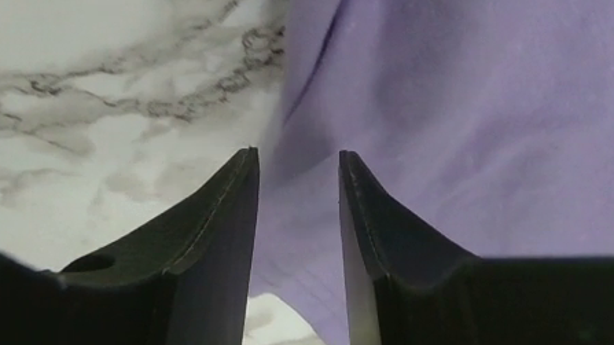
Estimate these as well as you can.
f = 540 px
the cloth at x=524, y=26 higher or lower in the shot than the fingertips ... higher
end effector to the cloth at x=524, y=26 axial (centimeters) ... 3
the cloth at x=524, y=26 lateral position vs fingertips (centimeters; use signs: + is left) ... -6
